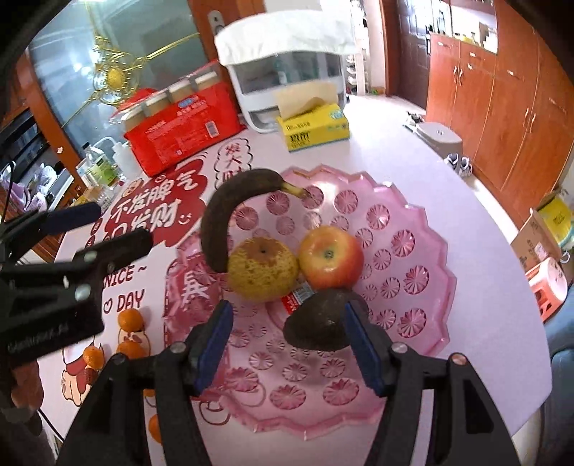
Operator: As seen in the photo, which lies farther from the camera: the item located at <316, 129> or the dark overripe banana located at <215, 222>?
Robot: the item located at <316, 129>
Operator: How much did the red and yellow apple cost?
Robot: Can't tell from the photo
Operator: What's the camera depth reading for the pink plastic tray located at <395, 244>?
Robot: ~21.5 cm
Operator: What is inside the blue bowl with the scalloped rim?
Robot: The bowl with the scalloped rim is pink, not blue, and it holds several pieces of fruit.
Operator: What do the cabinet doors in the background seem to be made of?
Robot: Reddish-brown wood
